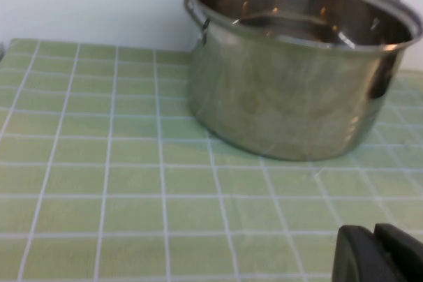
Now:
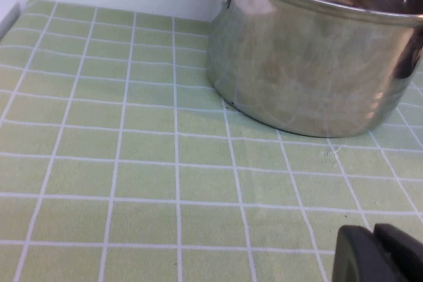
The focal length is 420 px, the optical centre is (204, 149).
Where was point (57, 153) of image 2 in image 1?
[45, 192]
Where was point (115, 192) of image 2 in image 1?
[103, 227]
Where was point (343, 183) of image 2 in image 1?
[325, 206]
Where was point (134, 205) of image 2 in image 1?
[123, 239]
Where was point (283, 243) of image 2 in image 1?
[270, 268]
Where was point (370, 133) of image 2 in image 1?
[349, 154]
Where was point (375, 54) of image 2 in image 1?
[347, 81]
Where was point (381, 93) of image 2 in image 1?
[357, 117]
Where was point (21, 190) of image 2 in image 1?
[11, 231]
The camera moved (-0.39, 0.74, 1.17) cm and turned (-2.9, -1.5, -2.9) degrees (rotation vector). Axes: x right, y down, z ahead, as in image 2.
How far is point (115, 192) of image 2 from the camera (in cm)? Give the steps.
In image 1: (103, 227)
Lens distortion: small
Corrected for the turn = (103, 227) rotated by (2.9, 1.5, 2.9) degrees = (112, 200)
Shift in y = 200 − 192 = 8 px, too small to triangulate
Depth by eye ≈ 31.6 cm
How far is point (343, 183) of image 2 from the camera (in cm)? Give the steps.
In image 1: (325, 206)
Lens distortion: small
Corrected for the turn = (325, 206) rotated by (2.9, 1.5, 2.9) degrees = (334, 191)
Shift in x = 334 − 343 = -9 px, too small to triangulate
Depth by eye ≈ 36.2 cm
